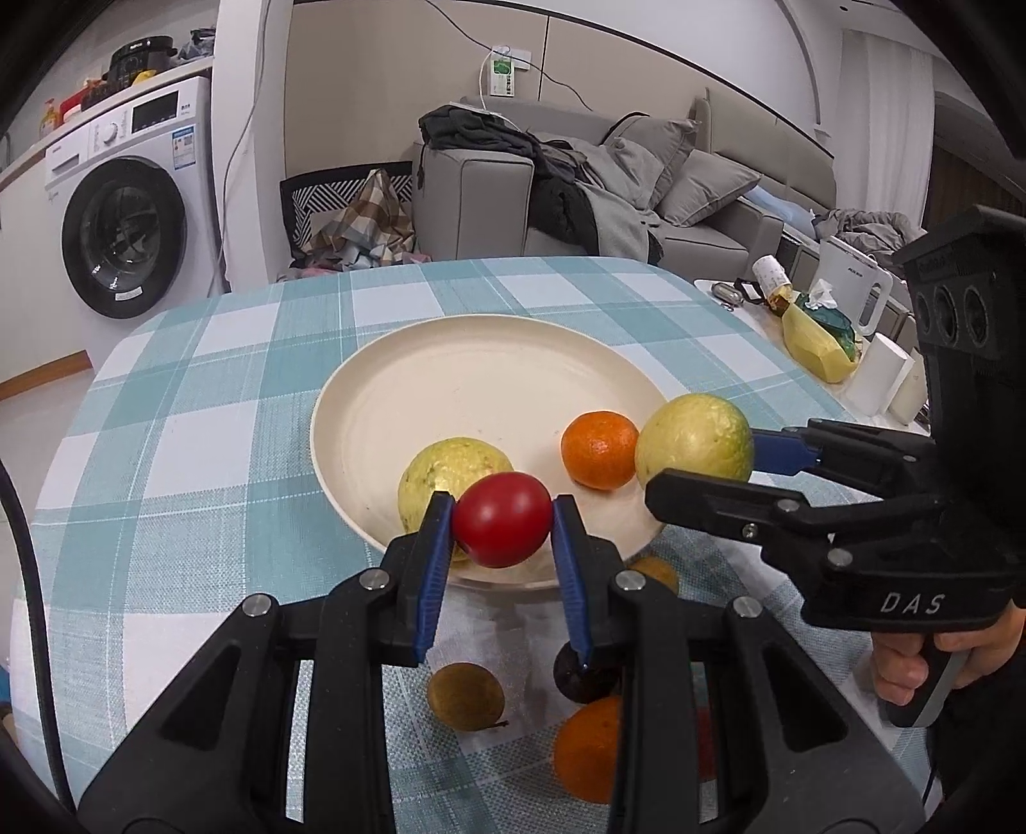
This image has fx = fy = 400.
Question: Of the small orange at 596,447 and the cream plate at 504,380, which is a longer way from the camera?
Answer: the cream plate

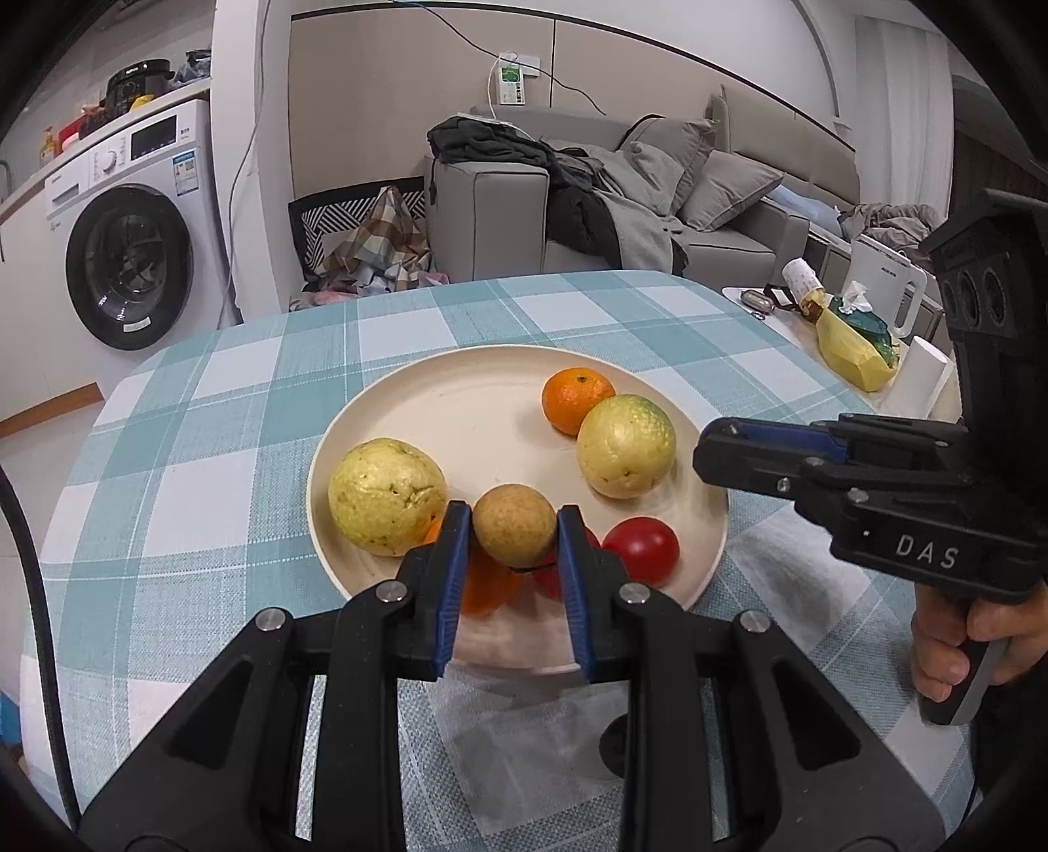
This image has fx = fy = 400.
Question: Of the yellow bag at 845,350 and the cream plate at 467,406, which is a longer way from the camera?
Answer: the yellow bag

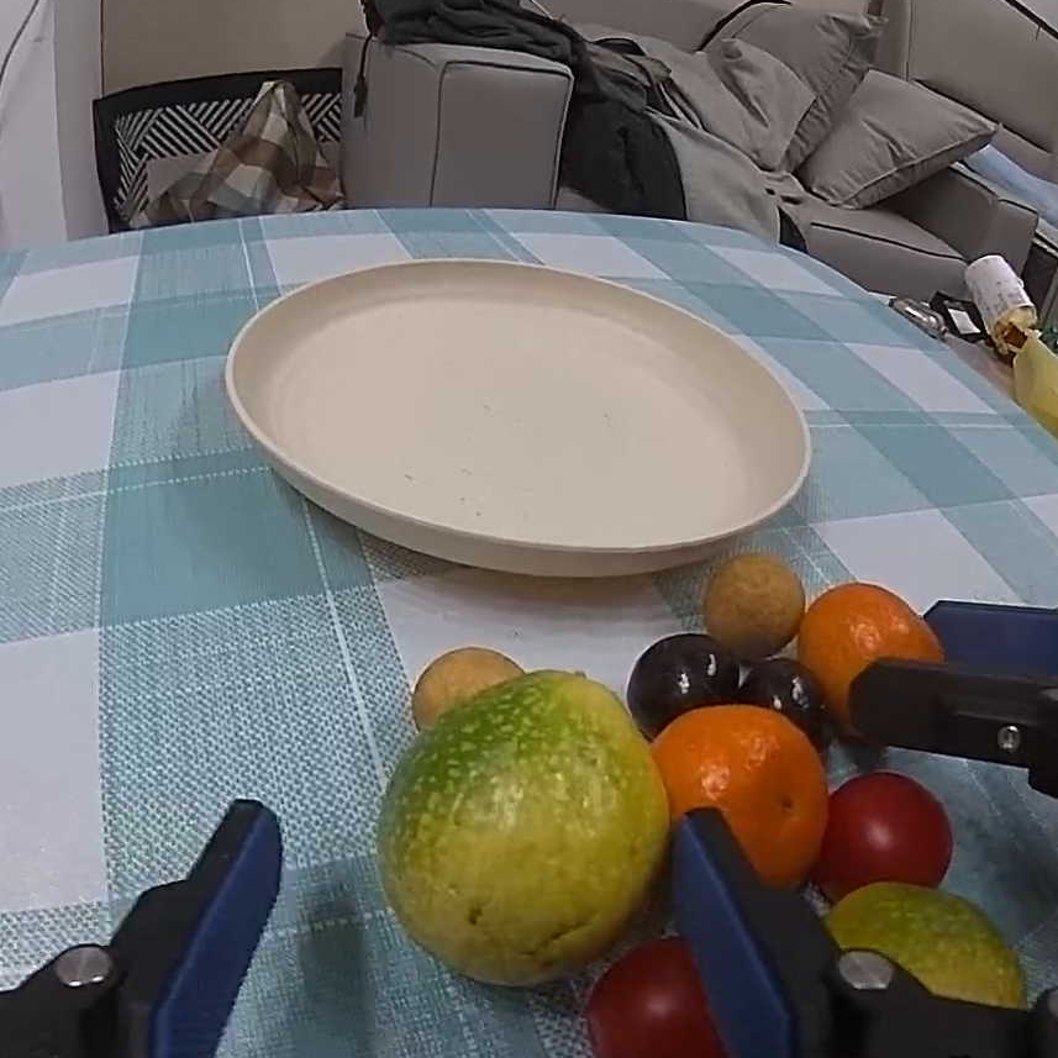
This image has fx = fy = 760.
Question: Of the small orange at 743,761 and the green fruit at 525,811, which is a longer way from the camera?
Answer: the small orange

